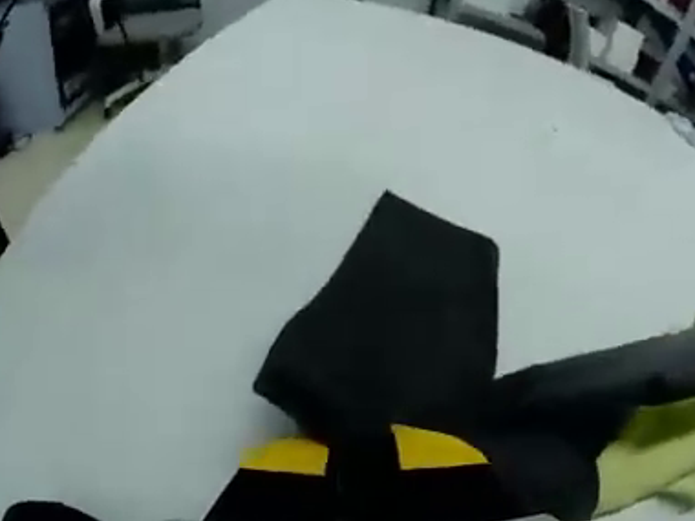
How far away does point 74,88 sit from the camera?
1.440 m

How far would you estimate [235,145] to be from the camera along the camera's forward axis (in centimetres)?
28.4

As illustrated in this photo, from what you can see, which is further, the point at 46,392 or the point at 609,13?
the point at 609,13

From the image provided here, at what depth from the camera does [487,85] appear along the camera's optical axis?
20.02 inches

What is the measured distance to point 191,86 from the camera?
34.7cm

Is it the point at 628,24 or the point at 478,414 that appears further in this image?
the point at 628,24

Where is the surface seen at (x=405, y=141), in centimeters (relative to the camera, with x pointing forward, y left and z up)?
(33.0, -5.0, 10.5)

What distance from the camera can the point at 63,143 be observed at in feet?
4.531

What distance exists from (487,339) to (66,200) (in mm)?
284

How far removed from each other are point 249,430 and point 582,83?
1.006m

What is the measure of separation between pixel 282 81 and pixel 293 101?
50 millimetres

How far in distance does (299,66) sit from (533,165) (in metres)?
0.287

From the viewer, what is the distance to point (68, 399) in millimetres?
137

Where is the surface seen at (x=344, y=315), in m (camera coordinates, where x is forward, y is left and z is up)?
(0.187, 0.001, -0.027)

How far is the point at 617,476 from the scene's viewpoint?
13.1cm

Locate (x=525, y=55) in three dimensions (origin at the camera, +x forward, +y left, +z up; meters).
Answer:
(0.786, -0.433, 0.505)

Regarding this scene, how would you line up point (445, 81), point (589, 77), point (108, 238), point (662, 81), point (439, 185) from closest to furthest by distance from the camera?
point (108, 238) < point (439, 185) < point (445, 81) < point (589, 77) < point (662, 81)

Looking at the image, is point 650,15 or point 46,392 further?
point 650,15

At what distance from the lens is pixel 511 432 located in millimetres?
137

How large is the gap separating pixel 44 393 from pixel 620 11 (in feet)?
11.188

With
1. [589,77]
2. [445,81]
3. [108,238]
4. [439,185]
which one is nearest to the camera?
[108,238]

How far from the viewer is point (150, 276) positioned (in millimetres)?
191

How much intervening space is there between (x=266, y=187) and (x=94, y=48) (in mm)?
1851
